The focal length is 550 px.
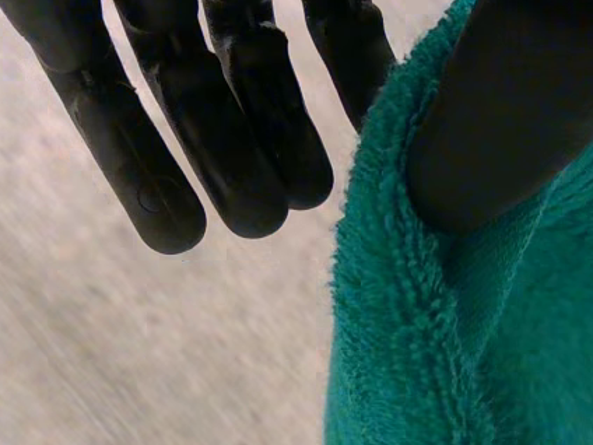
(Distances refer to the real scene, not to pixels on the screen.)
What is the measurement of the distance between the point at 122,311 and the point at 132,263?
63 mm

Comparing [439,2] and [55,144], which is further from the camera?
[439,2]

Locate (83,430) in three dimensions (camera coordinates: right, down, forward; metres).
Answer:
(-0.247, 0.241, 0.635)

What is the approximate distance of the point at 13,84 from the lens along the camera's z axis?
2.407ft

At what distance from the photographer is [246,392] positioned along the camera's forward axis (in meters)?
0.721

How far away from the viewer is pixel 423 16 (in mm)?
1083

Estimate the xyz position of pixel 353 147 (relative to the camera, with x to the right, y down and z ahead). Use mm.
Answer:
(94, -123, 910)

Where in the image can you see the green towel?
(541, 363)

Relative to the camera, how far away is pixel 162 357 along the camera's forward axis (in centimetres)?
69.5

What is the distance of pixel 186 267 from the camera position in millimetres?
744

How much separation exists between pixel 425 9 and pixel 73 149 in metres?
0.734

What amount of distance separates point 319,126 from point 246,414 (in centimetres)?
46.3

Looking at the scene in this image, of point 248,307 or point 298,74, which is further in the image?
point 298,74

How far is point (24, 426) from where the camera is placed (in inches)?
24.18

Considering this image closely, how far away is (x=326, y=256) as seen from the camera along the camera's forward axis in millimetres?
834

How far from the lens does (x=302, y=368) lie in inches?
29.94

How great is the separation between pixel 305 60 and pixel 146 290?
0.472 meters

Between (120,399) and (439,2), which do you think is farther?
(439,2)
